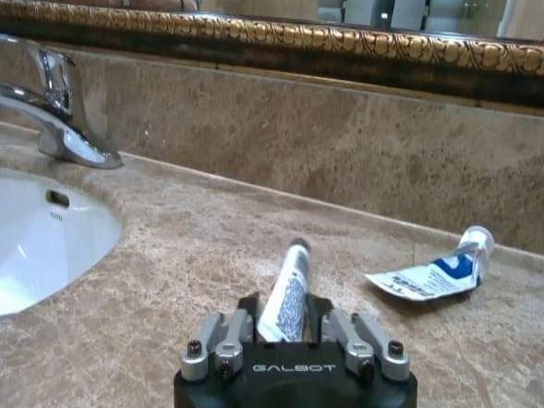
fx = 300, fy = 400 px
The surface at (x=281, y=165) farther than the surface at (x=111, y=259) by? Answer: approximately 19.4 centimetres
what is distance of the surface at (x=418, y=169) to the camera Answer: approximately 39.7 centimetres
What's the distance to the surface at (x=478, y=121) from the camera position? Answer: approximately 36.8 centimetres
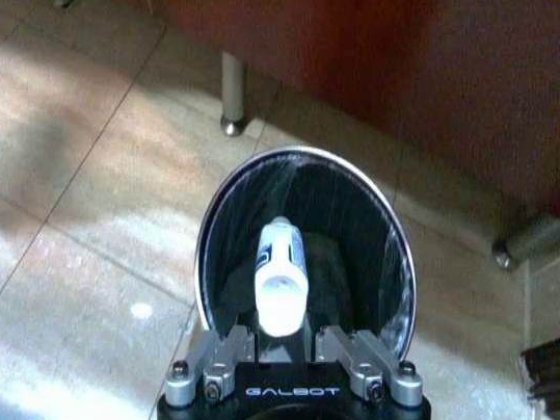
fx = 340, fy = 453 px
The surface at (x=423, y=235) farther than the surface at (x=15, y=393) by? Answer: approximately 23.2 centimetres
what is distance of the tiled floor near (x=53, y=166) to the camera Answer: approximately 64.4 centimetres
What's the distance to the surface at (x=430, y=368) from the camera position? Answer: approximately 61.0 centimetres
